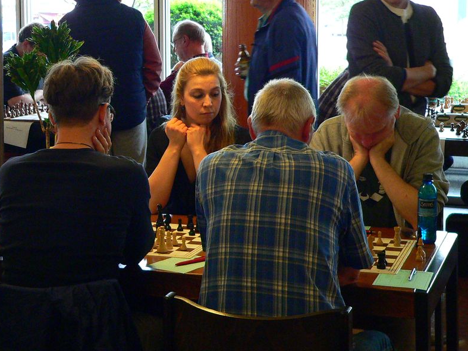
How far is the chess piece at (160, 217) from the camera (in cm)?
425.2
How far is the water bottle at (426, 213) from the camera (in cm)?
395.5
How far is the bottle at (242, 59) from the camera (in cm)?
587.5
